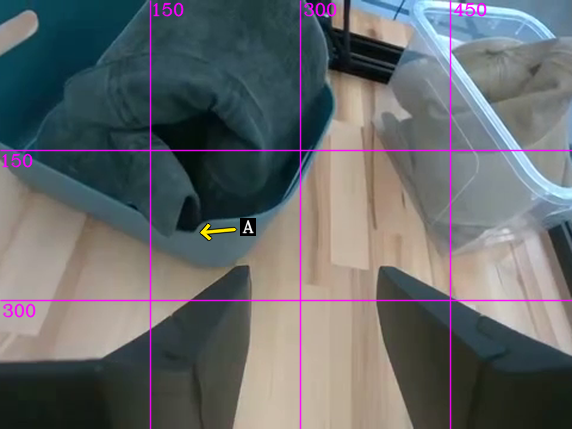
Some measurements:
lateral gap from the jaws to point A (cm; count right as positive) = -6.9
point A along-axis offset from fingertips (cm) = 16.3
